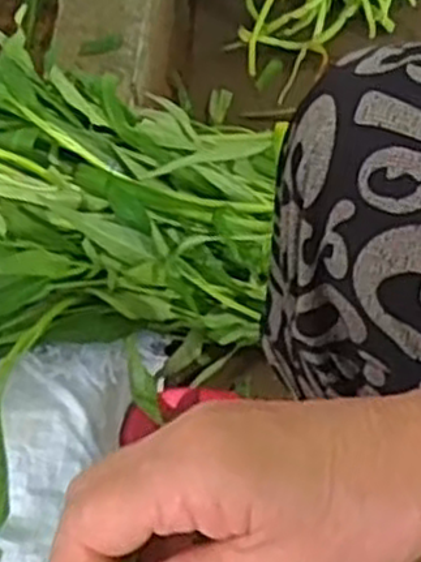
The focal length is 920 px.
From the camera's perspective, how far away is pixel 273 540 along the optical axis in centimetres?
26.5

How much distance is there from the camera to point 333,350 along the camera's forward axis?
40.5cm

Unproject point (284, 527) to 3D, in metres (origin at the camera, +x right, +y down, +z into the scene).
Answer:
(0.021, 0.068, 0.264)

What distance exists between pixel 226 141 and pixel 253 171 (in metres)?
0.046

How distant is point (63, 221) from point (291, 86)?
411 mm

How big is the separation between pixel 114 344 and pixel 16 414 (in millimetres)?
85

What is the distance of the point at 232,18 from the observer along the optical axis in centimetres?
109.8

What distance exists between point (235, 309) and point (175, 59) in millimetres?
395

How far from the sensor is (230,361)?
2.783 feet

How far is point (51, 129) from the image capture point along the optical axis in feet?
2.320

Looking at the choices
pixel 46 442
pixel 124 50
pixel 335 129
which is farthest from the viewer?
pixel 124 50

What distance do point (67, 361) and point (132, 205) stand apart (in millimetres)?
127

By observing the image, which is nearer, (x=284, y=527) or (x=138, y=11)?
(x=284, y=527)

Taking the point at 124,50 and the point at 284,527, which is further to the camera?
the point at 124,50

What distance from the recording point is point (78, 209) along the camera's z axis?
715 millimetres

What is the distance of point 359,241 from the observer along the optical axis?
36.4 centimetres

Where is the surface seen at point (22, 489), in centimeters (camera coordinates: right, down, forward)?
(-12.7, 14.2, 66.9)

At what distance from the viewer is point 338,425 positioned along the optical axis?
0.887ft

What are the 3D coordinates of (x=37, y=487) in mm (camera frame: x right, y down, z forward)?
(-118, 141, 669)

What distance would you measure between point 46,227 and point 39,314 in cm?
6.4

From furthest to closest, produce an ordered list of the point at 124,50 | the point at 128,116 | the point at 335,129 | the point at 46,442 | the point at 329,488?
the point at 124,50 → the point at 128,116 → the point at 46,442 → the point at 335,129 → the point at 329,488

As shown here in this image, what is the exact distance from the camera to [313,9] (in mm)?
1019
